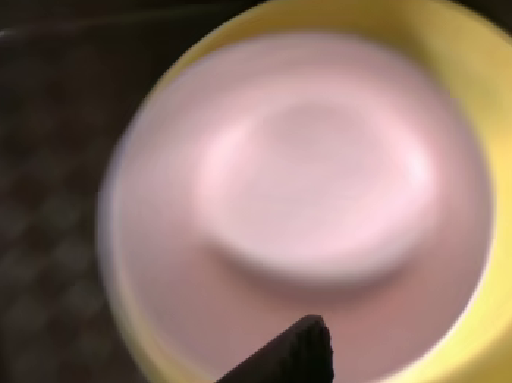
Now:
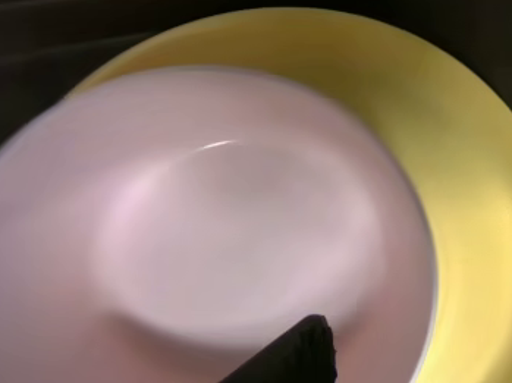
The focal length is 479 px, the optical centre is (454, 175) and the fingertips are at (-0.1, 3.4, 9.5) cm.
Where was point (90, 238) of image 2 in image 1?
[194, 177]
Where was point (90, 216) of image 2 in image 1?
[196, 158]
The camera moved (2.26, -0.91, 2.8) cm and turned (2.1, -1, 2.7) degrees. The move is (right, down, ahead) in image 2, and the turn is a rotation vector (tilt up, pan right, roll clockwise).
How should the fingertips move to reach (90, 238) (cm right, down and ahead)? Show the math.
Match in image 1: (194, 177)
Lens distortion: small
Corrected for the turn = (194, 177) rotated by (-2.1, 1, -2.7) degrees = (205, 206)
Disparity in x = 205 - 90 = 115 px
Pixels from centre = 205 - 454 = -249 px
Depth = (focal length * move right - pixels from centre * move ahead) / disparity = (479 * 2.26 - (-249) * 2.8) / 115 = (1082.54 - (-697.2)) / 115 = 1779.74 / 115 = 15.5 cm
Right of the camera: about -12.0 cm
Down from the camera: about 2.1 cm
From the fingertips = (right, down, depth) - fingertips = (-12.0, 2.1, 15.5) - (-0.1, 3.4, 9.5) = (-11.9, -1.3, 6.0) cm
Is that point where the fingertips would close? no
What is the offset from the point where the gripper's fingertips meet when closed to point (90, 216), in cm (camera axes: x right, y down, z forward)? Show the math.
Match in image 1: (196, 158)
Lens distortion: small
Corrected for the turn = (196, 158) rotated by (-2.1, 1, -2.7) degrees = (207, 187)
Disparity in x = 207 - 90 = 117 px
Pixels from centre = 207 - 454 = -247 px
Depth = (focal length * move right - pixels from centre * move ahead) / disparity = (479 * 2.26 - (-247) * 2.8) / 117 = (1082.54 - (-691.6)) / 117 = 1774.14 / 117 = 15.2 cm
Right of the camera: about -11.8 cm
Down from the camera: about 1.3 cm
From the fingertips = (right, down, depth) - fingertips = (-11.8, 1.3, 15.2) - (-0.1, 3.4, 9.5) = (-11.7, -2.1, 5.7) cm
Is that point where the fingertips would close? no
